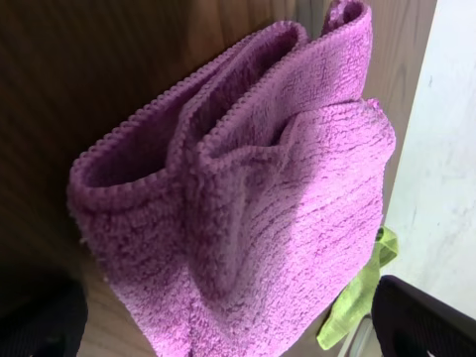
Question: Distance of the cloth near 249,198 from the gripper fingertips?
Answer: 2.9 centimeters in a straight line.

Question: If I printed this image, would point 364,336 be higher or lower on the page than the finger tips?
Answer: Point 364,336 is lower in the image.

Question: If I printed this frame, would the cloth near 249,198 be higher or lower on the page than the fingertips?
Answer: In the frame, the cloth near 249,198 appears higher than the fingertips.

